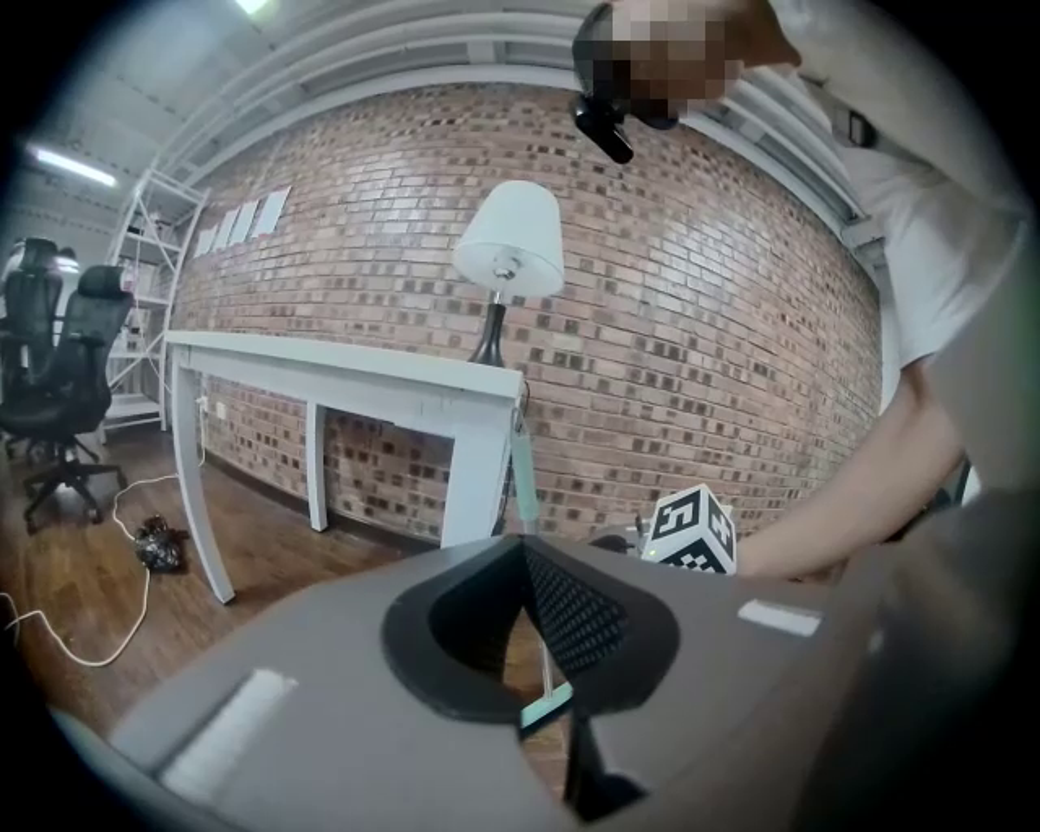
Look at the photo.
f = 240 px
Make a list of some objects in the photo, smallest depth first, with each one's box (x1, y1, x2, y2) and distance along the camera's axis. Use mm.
black and white marker cube: [642, 484, 736, 574]; 161 mm
white table lamp: [453, 180, 564, 366]; 324 mm

